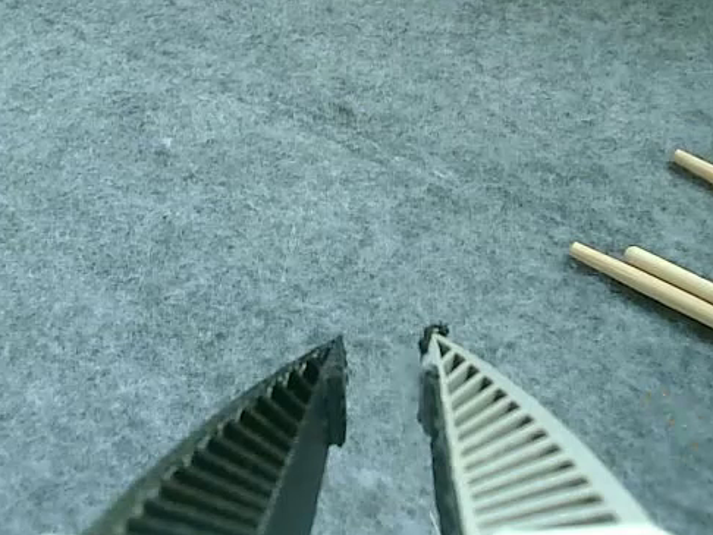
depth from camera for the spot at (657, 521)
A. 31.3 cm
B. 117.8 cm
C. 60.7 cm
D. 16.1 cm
D. 16.1 cm
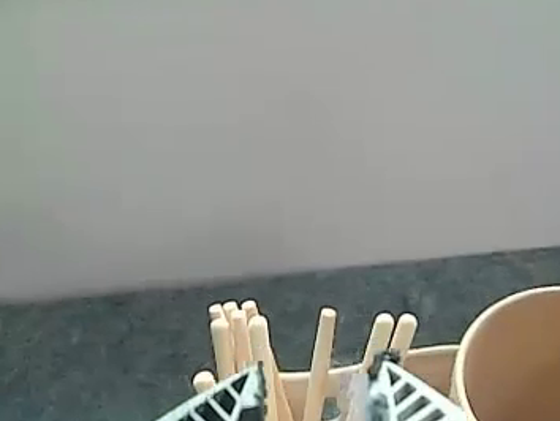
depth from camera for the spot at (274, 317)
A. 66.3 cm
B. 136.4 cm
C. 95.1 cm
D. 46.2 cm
D. 46.2 cm
